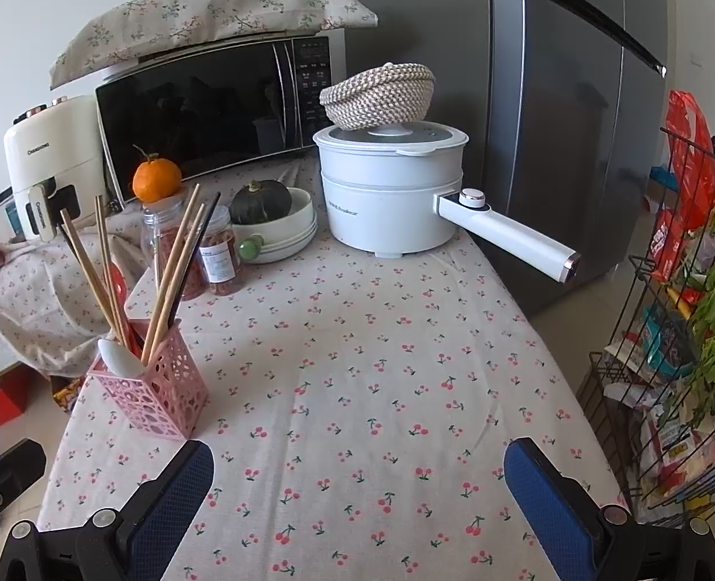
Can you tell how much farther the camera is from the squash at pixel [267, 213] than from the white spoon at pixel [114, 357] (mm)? Close to 309 mm.
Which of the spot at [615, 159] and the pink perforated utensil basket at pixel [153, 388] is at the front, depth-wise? The closer one is the pink perforated utensil basket at pixel [153, 388].
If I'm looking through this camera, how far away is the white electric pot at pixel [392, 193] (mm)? About 461 mm.
